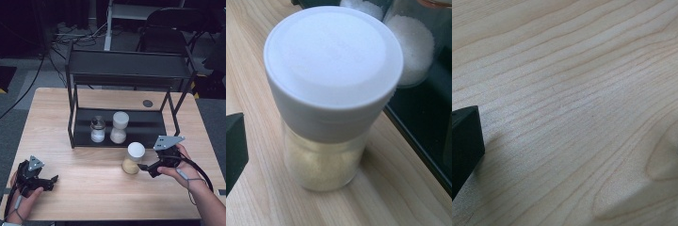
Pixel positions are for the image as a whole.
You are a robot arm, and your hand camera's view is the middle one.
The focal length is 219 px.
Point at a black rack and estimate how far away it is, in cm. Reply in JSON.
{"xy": [433, 109], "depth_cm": 22.3}
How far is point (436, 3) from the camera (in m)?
0.152
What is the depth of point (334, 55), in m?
0.083
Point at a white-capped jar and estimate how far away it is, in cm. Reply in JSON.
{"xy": [332, 94], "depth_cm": 7.5}
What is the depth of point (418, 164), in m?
0.201
